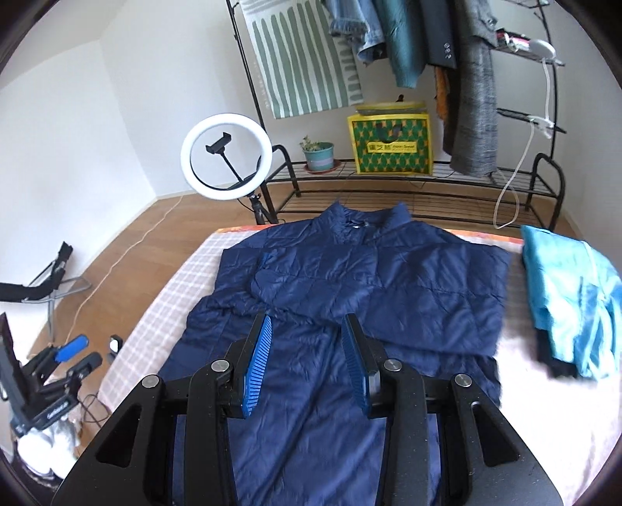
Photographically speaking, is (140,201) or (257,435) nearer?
(257,435)

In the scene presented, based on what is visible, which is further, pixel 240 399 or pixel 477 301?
pixel 477 301

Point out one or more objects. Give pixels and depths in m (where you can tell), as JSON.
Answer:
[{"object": "clothes rack", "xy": [549, 65]}, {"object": "folded turquoise garment", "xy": [568, 288]}, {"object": "green-yellow box", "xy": [391, 142], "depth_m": 0.816}]

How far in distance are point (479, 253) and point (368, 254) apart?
0.21 meters

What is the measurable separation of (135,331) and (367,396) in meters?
0.66

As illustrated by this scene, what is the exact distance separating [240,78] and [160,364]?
1658 mm

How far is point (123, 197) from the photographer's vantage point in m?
2.04

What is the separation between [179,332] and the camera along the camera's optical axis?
45.2 centimetres

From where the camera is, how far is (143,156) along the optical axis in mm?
2053

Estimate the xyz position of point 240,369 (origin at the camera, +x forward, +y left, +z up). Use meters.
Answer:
(0.077, 0.024, -0.040)

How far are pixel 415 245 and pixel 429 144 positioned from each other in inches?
23.28

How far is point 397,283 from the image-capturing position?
367 mm

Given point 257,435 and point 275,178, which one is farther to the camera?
point 275,178

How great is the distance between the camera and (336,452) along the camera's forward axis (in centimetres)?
19.9

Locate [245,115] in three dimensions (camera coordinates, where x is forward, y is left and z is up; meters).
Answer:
(1.422, 0.433, 1.008)

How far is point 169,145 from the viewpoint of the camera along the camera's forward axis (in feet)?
6.04

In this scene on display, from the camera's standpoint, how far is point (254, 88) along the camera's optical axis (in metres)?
0.96

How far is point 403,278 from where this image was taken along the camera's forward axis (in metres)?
0.37
